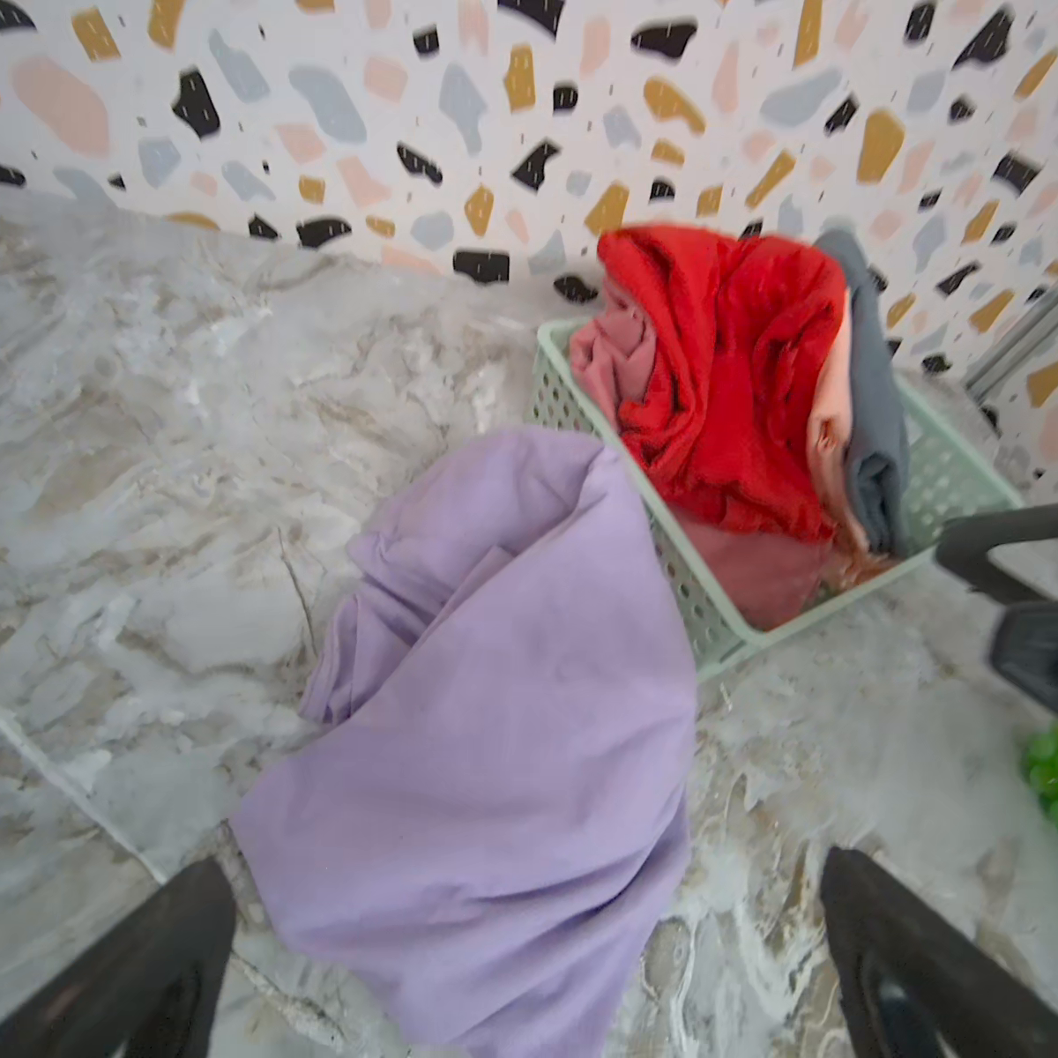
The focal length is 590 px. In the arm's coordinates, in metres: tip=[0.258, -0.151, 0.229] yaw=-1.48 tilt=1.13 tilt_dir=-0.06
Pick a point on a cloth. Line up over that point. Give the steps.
Cloth: at (466, 839)
Going straight down, the gripper lands at: (382, 982)
Error right in the image ~ 0.032 m
Error up in the image ~ 0.052 m
Image right, in the arm's axes = (cos(yaw), sin(yaw)) = (cos(-1.48), sin(-1.48)) = (0.091, -0.996)
Image up, in the arm's axes = (-sin(yaw), cos(yaw)) = (0.996, 0.091)
Move = error right * image right + error up * image up = 0.032 * (0.091, -0.996) + 0.052 * (0.996, 0.091) = (0.055, -0.027) m
Goal = tip + move = (0.258, -0.151) + (0.055, -0.027) = (0.313, -0.178) m
Distance to move = sqrt(0.055**2 + (-0.027)**2) = 0.061 m
Lined up before moving (within 0.02 m)? 0.061 >= 0.02, so no
